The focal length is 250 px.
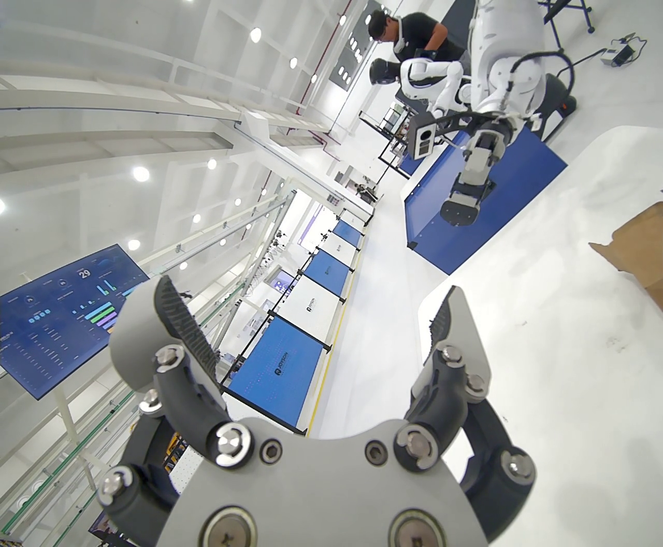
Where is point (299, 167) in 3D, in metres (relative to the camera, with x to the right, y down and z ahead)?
(-0.598, -2.917, 6.386)

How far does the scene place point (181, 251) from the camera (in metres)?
5.292

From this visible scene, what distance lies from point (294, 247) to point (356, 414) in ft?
18.637

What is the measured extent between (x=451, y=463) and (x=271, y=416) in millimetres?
2855

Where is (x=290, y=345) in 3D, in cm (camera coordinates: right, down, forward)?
(-46.9, 96.5, 365.1)

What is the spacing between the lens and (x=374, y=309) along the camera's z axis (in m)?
3.402

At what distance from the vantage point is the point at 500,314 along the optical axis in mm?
459

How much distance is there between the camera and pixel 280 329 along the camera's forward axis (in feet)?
12.364

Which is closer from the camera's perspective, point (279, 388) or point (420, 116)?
point (420, 116)

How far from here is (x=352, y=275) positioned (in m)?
5.960

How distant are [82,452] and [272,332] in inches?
223.96

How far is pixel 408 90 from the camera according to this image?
6.393 feet

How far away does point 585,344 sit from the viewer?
0.298 m

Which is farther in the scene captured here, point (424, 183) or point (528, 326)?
point (424, 183)

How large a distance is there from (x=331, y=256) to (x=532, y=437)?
18.636 feet

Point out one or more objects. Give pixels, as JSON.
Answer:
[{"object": "carton", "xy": [637, 249]}]

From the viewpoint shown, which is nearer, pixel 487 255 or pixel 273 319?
pixel 487 255

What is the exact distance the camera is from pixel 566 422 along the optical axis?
26.6 cm
